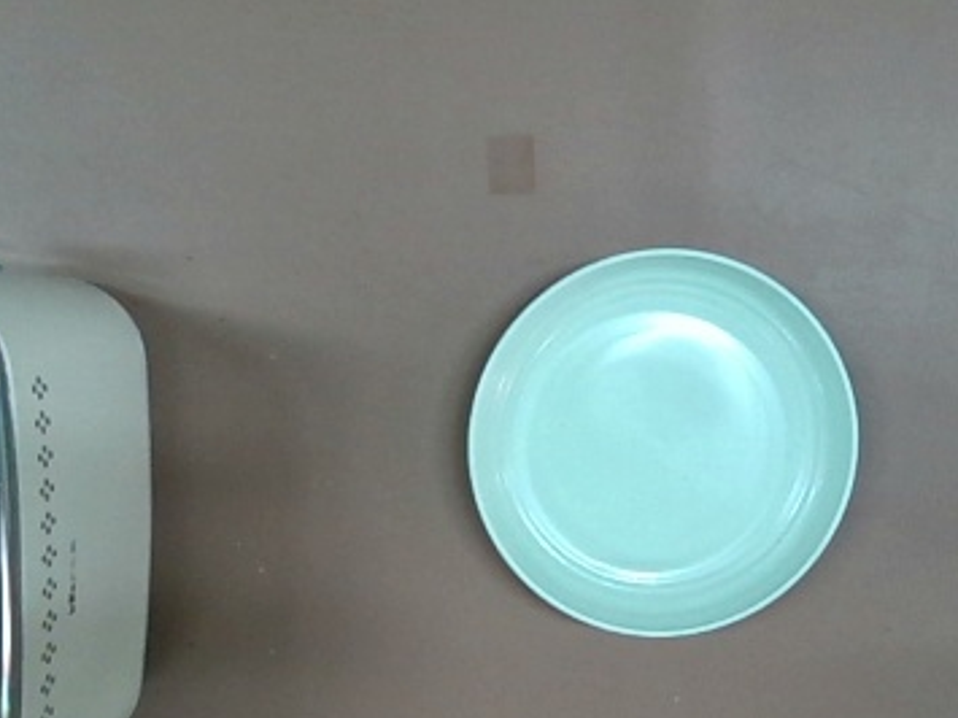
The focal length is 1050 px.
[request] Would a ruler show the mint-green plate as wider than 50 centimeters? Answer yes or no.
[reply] No.
